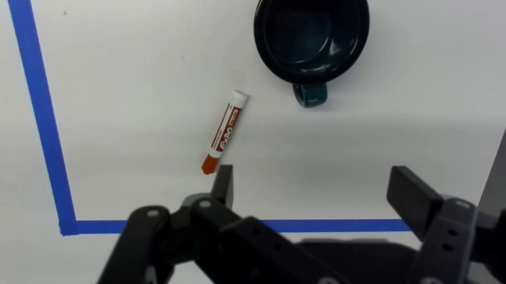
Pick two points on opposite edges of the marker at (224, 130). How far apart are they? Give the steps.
Real span ≈ 12.3 cm
Endpoints: (205, 173), (242, 92)
Apparent span = sqrt((242 - 205)^2 + (173 - 92)^2) = 89 px
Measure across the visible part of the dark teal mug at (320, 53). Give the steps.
Real span ≈ 9.3 cm
Endpoints: (259, 53), (360, 53)
Apparent span = 360 - 259 = 101 px
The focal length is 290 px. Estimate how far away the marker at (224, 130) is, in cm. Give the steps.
Distance = focal length * real span / apparent span = 290 * 12.3 / 89 = 40.1 cm
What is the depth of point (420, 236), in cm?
13.3
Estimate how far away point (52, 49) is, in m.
0.33
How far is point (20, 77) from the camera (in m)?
0.34
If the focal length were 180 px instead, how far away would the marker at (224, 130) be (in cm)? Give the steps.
Distance = focal length * real span / apparent span = 180 * 12.3 / 89 = 24.9 cm
